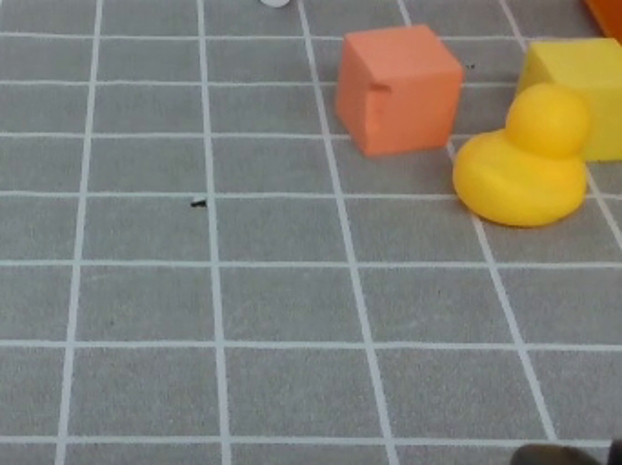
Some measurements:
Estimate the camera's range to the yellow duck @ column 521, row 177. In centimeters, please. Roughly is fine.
Looks like 41 centimeters.

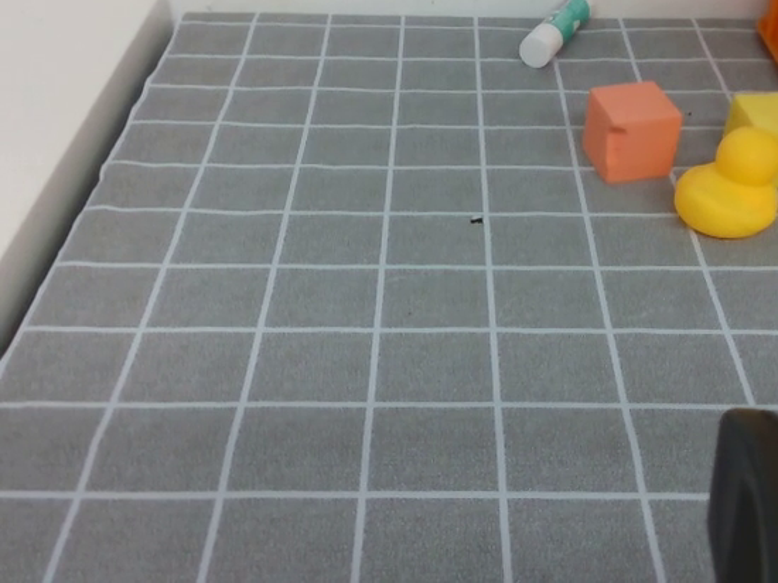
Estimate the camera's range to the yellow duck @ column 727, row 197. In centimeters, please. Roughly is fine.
Looks like 42 centimeters.

